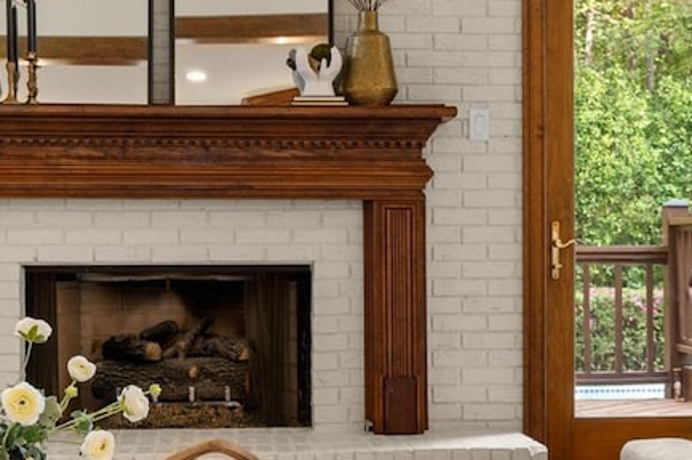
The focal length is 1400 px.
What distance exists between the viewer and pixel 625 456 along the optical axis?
3.06 meters

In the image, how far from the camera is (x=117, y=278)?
5002mm

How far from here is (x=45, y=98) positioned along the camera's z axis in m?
4.85

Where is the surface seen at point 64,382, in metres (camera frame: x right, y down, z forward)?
(-1.03, 0.56, 5.10)

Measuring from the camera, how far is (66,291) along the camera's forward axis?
199 inches

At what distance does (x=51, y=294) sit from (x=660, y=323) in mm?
2268

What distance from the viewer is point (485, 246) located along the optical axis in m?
5.01

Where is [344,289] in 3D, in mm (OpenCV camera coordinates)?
(-6, 214, 4981)

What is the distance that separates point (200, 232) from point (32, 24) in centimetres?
91

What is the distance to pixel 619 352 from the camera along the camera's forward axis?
5254 mm

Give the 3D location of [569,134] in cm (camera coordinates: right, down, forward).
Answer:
(83, -35, 520)

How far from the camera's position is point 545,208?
5107 millimetres

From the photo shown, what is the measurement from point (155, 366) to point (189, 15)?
125 centimetres

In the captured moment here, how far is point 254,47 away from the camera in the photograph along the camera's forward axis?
4.89m

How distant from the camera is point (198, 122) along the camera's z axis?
474 centimetres

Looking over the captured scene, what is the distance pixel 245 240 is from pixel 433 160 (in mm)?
732

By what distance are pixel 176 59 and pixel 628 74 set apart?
1693 mm

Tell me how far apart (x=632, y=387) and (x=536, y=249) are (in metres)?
0.69
